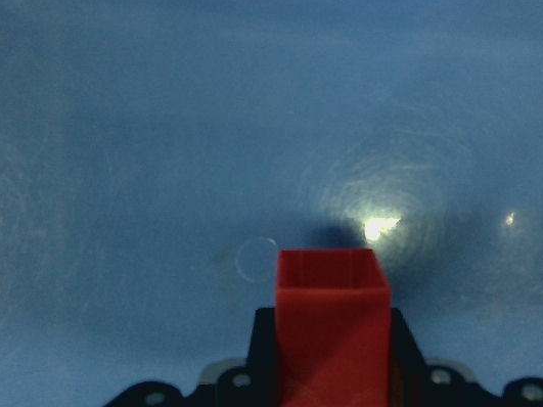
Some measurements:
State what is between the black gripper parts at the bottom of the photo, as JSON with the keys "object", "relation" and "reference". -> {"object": "red block", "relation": "between", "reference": "black gripper parts"}
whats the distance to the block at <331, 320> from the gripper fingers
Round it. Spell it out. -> three centimetres
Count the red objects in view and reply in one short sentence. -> There is one red object.
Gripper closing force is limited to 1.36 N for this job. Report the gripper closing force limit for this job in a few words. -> 1.36 N
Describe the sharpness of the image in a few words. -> Slightly soft and grainy
